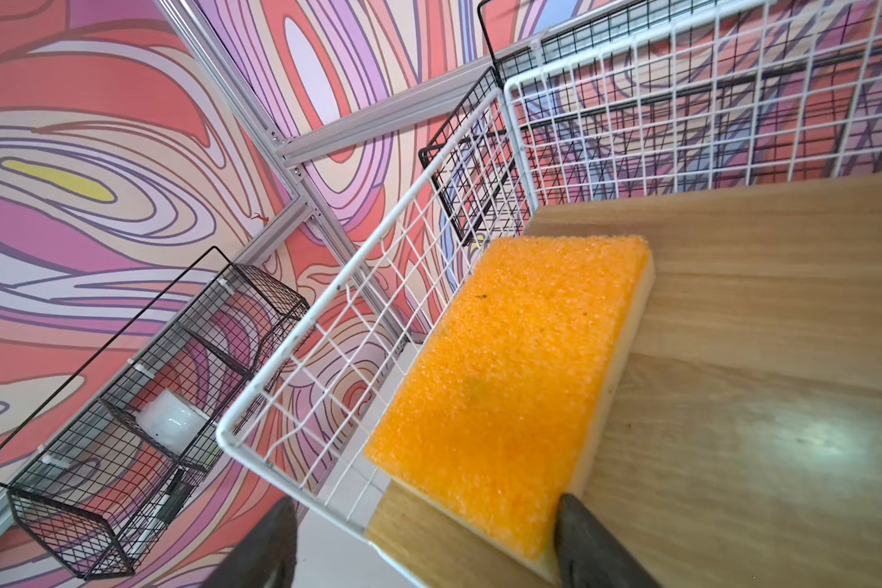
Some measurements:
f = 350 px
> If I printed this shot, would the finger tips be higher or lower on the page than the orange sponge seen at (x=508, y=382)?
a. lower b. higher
a
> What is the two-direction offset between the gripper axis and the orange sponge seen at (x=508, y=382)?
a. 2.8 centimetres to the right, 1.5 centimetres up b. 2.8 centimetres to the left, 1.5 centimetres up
a
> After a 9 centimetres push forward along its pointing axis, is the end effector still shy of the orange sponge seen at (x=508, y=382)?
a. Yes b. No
b
